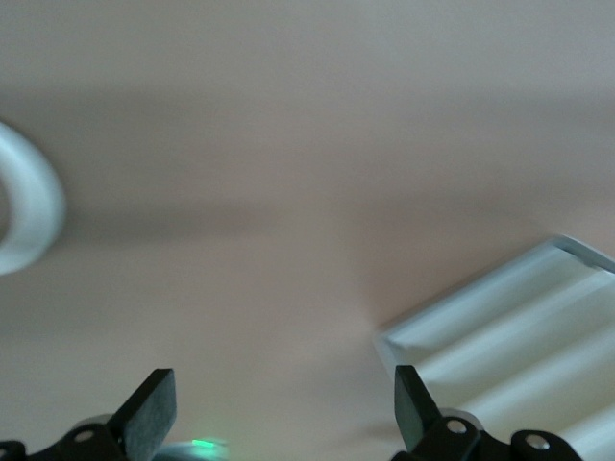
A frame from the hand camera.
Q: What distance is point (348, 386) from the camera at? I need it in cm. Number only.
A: 55.8
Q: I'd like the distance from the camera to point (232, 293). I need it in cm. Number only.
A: 44.5
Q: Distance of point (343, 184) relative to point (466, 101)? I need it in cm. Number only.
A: 15.2
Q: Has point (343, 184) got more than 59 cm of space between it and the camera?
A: No.
